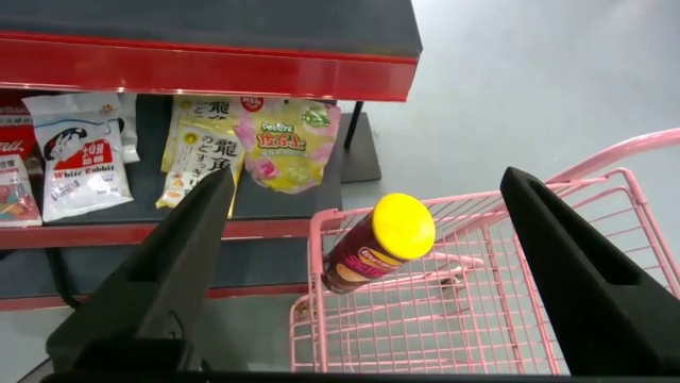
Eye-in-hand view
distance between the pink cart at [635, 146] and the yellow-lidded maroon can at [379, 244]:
38 cm
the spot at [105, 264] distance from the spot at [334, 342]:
67 cm
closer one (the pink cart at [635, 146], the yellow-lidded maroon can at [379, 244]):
the yellow-lidded maroon can
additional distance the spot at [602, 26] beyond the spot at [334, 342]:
88 cm
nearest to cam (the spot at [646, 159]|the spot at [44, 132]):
the spot at [44, 132]
